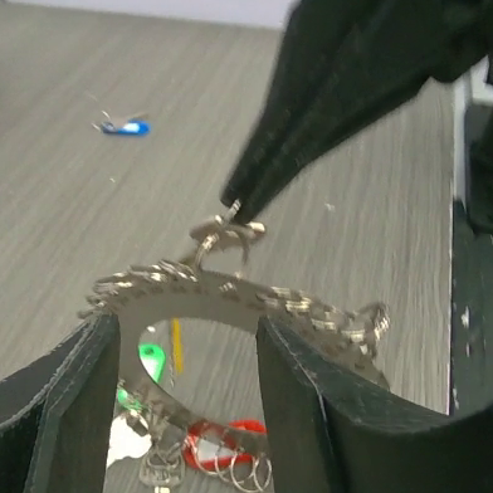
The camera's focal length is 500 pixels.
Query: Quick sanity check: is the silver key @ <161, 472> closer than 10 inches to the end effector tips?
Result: Yes.
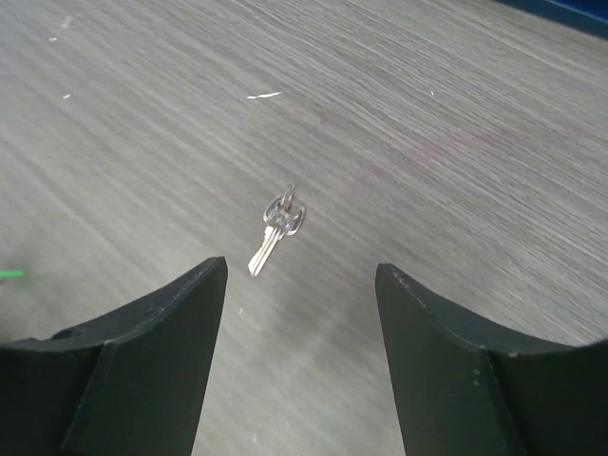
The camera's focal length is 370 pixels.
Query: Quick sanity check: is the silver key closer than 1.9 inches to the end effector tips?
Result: No.
